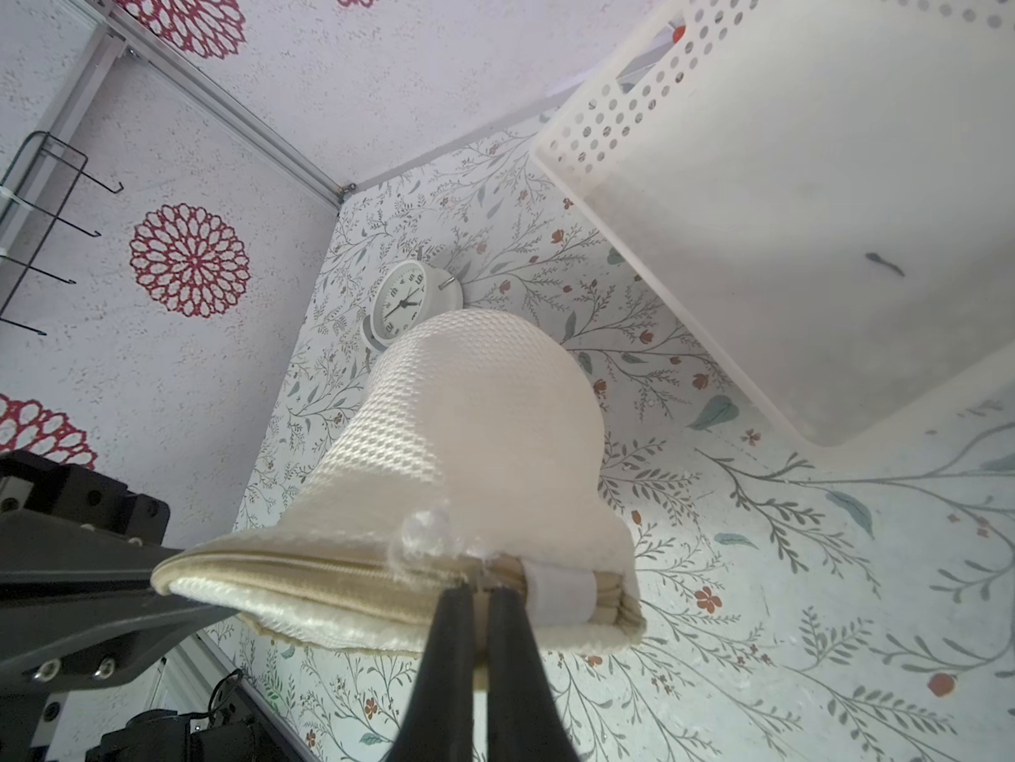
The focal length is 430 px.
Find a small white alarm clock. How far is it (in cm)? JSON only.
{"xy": [403, 307], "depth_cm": 50.7}
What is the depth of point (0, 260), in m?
0.516
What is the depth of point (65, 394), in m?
0.586
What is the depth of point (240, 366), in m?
0.760
